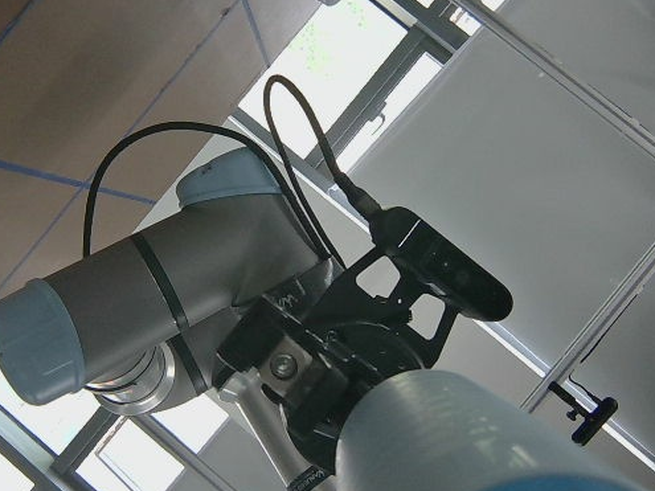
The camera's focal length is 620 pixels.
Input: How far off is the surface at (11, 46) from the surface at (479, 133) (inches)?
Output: Close to 86.6in.
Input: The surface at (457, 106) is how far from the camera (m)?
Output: The camera is 2.566m from the surface at (457, 106).
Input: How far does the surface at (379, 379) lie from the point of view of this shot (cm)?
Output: Somewhere near 26.7cm.
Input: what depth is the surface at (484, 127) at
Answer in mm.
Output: 2559mm or so.
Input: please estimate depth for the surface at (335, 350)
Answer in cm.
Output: 25.4cm from the camera.
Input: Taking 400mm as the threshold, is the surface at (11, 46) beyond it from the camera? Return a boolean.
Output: true
